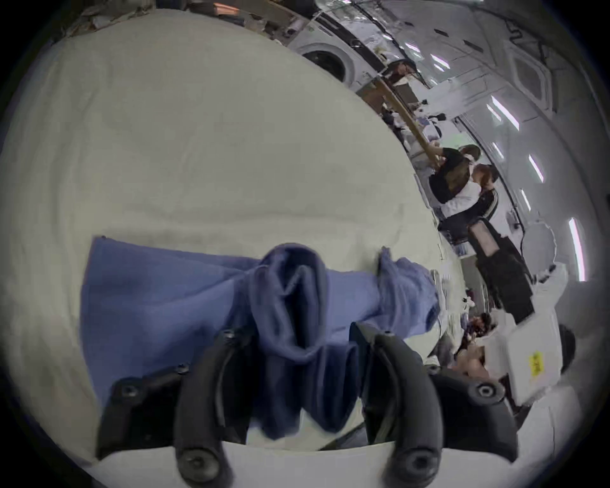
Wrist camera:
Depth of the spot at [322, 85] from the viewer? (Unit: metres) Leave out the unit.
0.372
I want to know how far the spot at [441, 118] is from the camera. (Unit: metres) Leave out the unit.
2.541
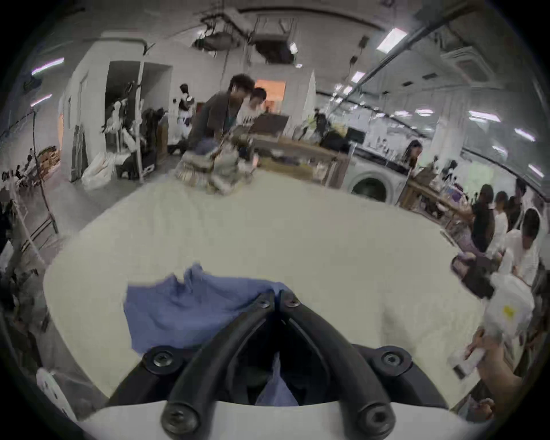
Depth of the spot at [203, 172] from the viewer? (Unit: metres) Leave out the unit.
0.673
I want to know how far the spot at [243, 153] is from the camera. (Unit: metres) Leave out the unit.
1.534
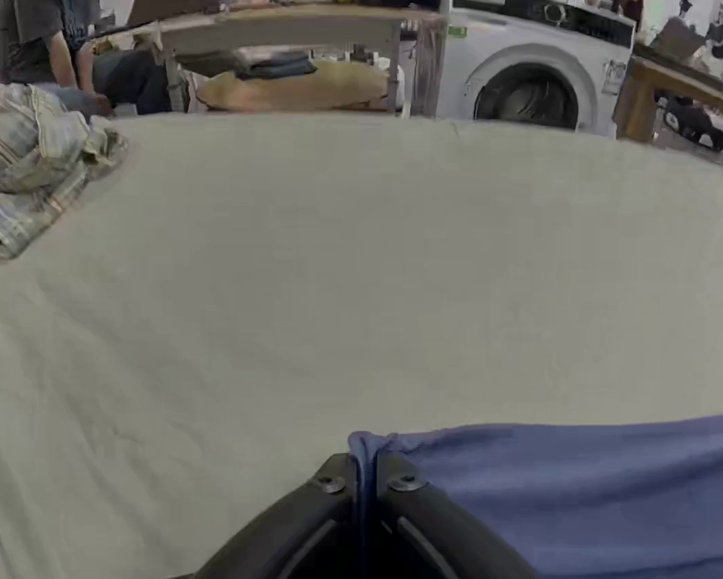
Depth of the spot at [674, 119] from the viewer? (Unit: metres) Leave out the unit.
2.829
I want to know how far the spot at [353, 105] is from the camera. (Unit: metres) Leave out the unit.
1.131
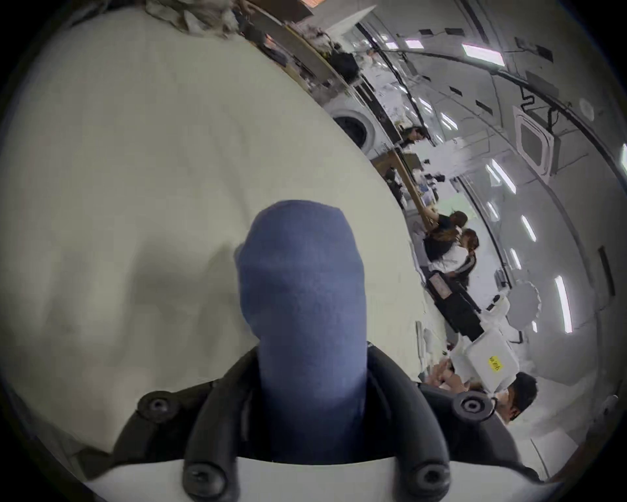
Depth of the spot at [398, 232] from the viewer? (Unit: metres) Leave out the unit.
0.877
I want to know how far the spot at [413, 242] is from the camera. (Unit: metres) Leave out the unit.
1.744
